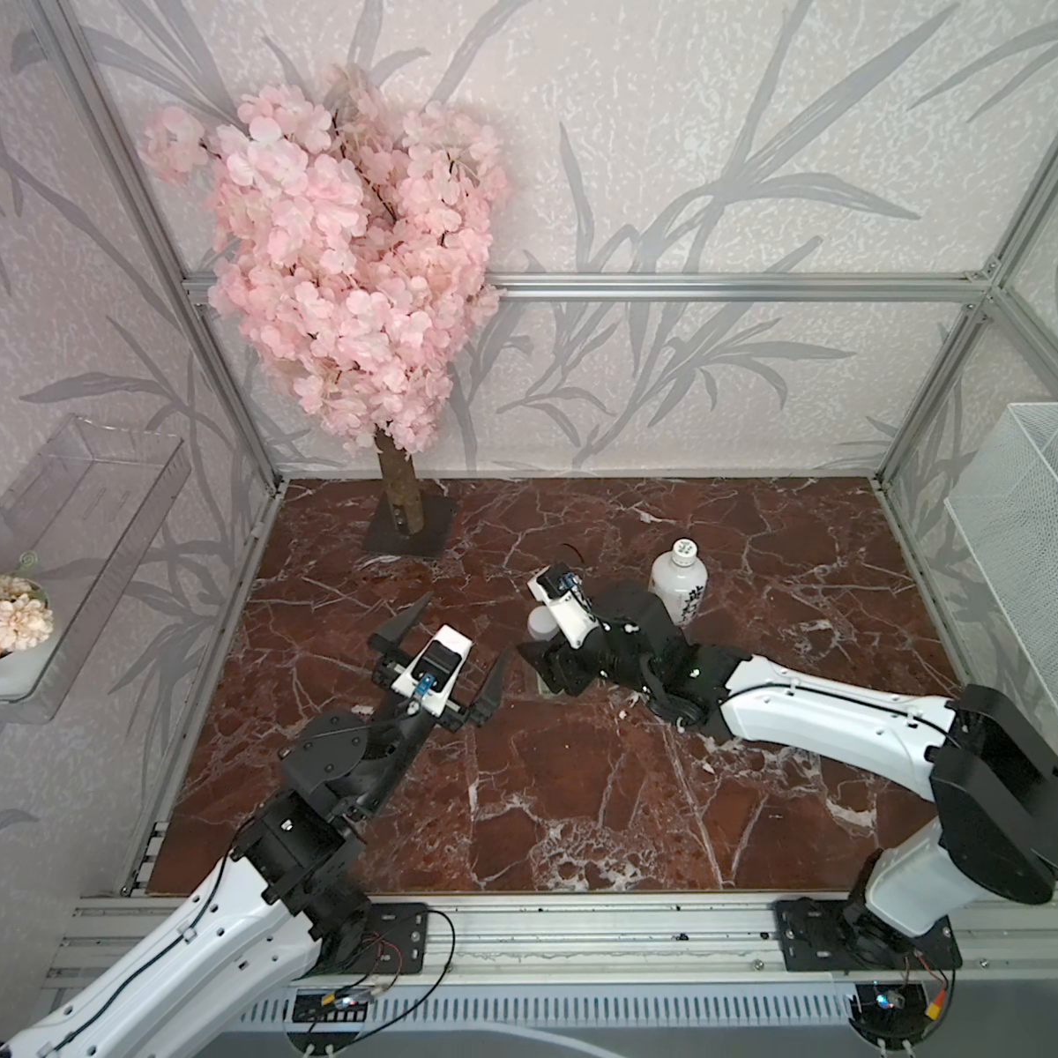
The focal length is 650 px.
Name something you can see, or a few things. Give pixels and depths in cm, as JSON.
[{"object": "dark metal tree base plate", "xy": [384, 536], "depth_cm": 113.5}, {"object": "pink blossom artificial tree", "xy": [381, 308], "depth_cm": 65.0}]
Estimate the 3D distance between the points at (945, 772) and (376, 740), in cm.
42.4
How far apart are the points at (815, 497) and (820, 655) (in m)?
0.334
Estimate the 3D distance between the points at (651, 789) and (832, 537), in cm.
56.6
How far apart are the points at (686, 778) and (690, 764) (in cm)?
1.9
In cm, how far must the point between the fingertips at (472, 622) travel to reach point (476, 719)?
9.8
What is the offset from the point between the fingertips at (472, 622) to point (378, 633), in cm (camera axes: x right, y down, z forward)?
-8.2, 0.1, -6.3
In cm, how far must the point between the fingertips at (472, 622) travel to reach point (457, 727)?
10.9
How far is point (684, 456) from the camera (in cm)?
125.2
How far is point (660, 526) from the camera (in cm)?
116.1
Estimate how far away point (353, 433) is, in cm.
89.9
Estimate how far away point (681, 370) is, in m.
1.106
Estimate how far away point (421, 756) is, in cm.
89.1
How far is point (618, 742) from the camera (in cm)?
90.6
